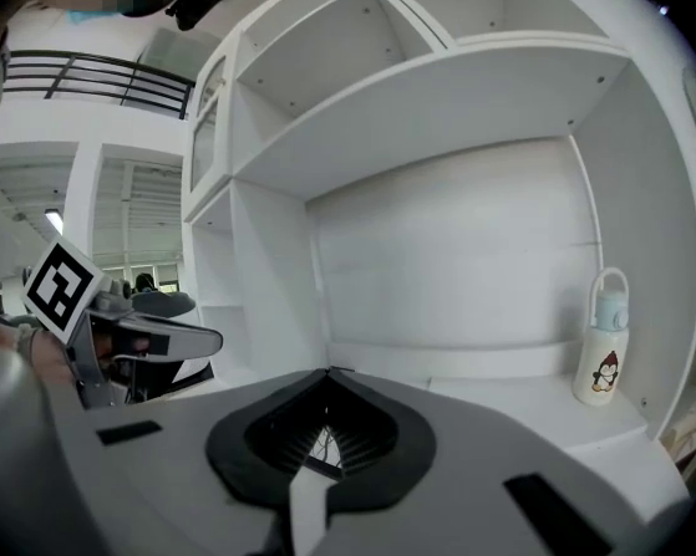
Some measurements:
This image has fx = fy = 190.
Looking through the camera, the spot at 216,376 is about 45.9 centimetres away.
From the viewpoint of this photo, the spot at 252,230 is 34.9 centimetres away.
The z-distance from the camera to the spot at 430,330 is 42.0 centimetres.
The distance from the camera to the spot at 217,379 is 46.1 centimetres.
The distance from the spot at 304,255 to the spot at 325,327 is 22.4 centimetres.
